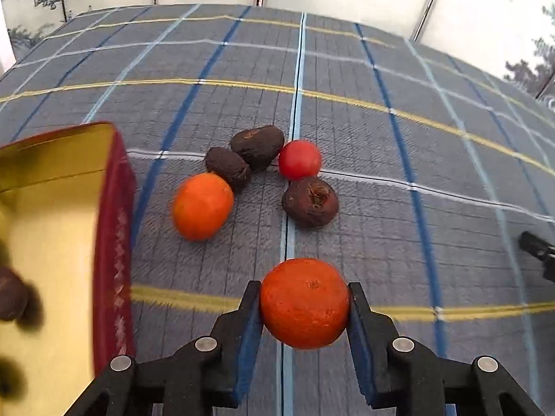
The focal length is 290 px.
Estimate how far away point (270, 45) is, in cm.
33.8
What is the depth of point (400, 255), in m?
0.193
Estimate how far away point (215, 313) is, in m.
0.150
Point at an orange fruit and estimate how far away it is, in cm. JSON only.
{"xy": [203, 206], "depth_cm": 14.8}
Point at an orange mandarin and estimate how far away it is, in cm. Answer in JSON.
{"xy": [304, 302], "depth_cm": 9.9}
